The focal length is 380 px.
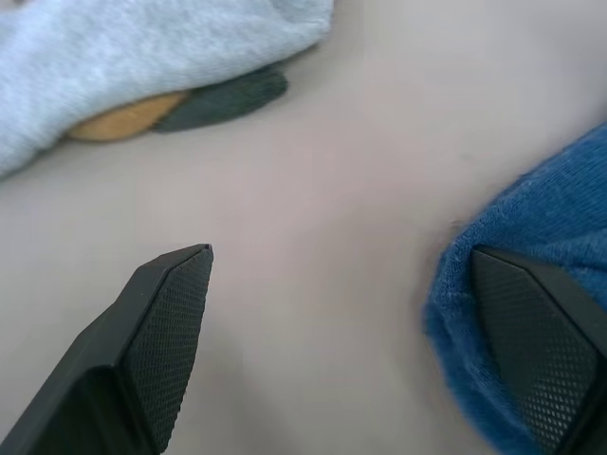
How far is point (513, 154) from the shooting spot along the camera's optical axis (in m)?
0.123

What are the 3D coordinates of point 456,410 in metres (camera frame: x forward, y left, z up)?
(0.089, -0.037, -0.044)

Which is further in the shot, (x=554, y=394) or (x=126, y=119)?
(x=126, y=119)

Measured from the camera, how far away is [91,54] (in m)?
0.147

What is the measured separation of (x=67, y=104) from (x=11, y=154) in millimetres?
28

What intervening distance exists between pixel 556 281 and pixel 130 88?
0.144 metres

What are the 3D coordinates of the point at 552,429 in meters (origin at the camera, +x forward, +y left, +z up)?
(0.066, -0.044, -0.036)

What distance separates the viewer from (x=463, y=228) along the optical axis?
11.2 cm

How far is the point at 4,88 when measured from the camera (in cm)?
14.9

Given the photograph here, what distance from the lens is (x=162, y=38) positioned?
0.471ft

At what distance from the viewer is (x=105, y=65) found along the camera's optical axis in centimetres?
14.3

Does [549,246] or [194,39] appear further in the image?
[194,39]

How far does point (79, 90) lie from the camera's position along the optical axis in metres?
0.140

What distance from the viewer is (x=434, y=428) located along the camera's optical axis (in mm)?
88

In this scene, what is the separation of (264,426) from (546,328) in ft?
0.216

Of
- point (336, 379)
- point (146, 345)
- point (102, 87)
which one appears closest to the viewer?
point (146, 345)

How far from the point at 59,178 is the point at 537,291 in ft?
0.508

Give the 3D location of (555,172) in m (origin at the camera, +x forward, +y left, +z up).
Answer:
(0.112, -0.075, 0.017)

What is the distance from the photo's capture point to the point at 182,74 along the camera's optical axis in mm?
137

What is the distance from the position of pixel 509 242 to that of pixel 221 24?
0.420ft

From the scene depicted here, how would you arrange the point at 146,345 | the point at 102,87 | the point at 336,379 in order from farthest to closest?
the point at 102,87 → the point at 336,379 → the point at 146,345

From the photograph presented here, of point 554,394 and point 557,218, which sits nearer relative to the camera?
point 554,394

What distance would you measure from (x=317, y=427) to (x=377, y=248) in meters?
0.052
